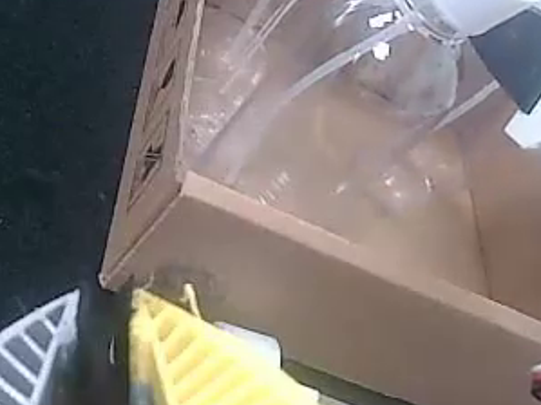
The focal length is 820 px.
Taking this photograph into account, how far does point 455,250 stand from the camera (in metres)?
0.332

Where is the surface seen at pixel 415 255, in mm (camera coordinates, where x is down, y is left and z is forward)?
(20, -53, 315)

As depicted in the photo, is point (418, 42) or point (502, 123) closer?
point (418, 42)

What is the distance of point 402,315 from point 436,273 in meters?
0.089

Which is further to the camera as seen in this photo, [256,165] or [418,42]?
[256,165]

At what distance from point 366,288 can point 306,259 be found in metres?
0.019

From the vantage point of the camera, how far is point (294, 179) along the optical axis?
11.51 inches

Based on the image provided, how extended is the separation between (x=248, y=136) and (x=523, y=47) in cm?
10.2

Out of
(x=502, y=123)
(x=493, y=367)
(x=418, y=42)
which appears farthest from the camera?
(x=502, y=123)

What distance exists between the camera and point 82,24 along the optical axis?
283mm

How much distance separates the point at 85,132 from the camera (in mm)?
257

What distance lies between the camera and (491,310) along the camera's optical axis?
0.770 feet

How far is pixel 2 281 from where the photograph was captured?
21.4 centimetres

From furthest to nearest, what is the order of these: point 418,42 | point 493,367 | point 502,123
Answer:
point 502,123
point 493,367
point 418,42

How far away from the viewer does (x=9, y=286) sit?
0.215m

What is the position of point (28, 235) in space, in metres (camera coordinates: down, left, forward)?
(0.010, 0.068, 0.226)

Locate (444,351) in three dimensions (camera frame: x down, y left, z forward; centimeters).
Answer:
(4.2, -4.9, 24.4)

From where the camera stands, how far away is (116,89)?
0.275 metres

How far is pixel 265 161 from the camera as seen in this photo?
0.943 ft

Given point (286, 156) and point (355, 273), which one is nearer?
point (355, 273)

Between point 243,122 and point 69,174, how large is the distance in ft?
0.221

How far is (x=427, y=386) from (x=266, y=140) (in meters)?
0.095

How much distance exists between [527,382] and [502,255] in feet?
0.282
